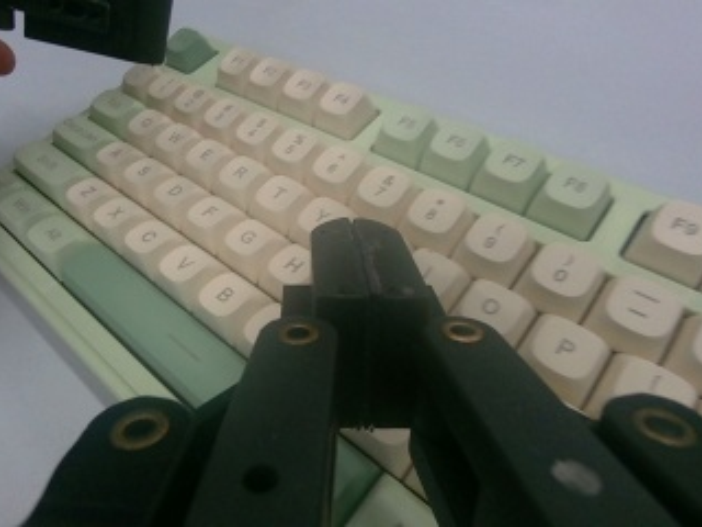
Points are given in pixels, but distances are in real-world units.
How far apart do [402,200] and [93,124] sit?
5.31 inches

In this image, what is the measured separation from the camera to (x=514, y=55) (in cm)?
25.1

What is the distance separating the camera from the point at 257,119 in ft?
0.57

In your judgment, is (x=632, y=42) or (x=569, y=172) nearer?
(x=569, y=172)

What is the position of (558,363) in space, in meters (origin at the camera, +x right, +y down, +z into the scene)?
(0.046, 0.022, 0.111)

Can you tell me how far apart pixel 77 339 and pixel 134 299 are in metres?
0.02

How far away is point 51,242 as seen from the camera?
15.1 centimetres

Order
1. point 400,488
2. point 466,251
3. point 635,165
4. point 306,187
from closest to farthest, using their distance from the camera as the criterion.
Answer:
point 400,488 < point 466,251 < point 306,187 < point 635,165

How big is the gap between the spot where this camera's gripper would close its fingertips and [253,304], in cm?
3.2

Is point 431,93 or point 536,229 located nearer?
point 536,229

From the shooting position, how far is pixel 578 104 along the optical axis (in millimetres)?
221

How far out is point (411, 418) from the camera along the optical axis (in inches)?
3.22

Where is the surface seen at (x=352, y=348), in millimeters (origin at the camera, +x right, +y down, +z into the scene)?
(0, 14, 81)

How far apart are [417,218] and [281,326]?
73mm

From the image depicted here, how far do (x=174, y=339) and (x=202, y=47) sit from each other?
0.489 ft

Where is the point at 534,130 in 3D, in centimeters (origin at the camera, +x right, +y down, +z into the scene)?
(7.9, -5.8, 21.2)

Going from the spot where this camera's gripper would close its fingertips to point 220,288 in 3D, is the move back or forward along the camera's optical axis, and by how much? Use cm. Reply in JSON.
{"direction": "forward", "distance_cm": 2.0}

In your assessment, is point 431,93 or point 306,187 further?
point 431,93

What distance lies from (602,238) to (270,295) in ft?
0.30

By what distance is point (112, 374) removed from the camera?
0.419 feet

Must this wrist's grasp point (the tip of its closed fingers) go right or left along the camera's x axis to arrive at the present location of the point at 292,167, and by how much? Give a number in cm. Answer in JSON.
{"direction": "left", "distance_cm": 2.1}

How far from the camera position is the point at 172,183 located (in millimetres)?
161

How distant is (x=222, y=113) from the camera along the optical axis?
179mm

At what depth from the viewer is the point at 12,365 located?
0.503 feet

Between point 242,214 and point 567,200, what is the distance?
0.10 metres

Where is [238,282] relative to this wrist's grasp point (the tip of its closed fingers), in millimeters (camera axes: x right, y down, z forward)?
(-33, -1, 21)

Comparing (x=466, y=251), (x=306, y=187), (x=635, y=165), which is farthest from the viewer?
(x=635, y=165)
